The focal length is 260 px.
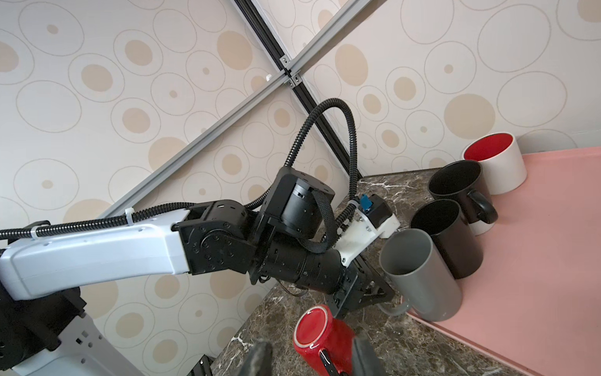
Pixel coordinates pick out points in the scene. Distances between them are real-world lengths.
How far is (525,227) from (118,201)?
81.6 centimetres

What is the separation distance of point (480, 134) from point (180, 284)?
0.823 metres

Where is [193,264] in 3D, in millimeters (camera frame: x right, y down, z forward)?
(-113, 77, 277)

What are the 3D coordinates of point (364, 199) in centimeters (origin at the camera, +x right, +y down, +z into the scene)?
(8.4, 1.5, 33.6)

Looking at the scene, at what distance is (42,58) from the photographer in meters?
0.602

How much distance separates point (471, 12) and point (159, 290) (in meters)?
0.883

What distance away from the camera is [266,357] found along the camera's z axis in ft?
0.275

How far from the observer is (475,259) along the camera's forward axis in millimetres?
389

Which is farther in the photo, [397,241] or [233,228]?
[397,241]

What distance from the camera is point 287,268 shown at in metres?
0.303

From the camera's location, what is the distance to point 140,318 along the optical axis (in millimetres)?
655

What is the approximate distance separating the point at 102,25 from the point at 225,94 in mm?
300

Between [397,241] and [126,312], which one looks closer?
[397,241]

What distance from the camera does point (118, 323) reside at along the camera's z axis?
0.633 meters

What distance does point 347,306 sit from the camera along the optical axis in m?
0.311

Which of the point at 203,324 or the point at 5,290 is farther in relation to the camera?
the point at 203,324

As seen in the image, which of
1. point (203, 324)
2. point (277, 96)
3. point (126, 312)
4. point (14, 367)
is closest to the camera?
point (14, 367)

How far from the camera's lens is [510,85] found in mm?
488

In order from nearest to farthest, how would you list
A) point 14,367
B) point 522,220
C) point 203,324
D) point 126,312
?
1. point 14,367
2. point 522,220
3. point 126,312
4. point 203,324

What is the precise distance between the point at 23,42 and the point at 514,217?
1012 mm

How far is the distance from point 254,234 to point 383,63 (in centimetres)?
54.4

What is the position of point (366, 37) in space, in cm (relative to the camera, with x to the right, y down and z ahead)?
(15.8, -33.1, 63.0)

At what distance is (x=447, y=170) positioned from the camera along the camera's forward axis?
470mm
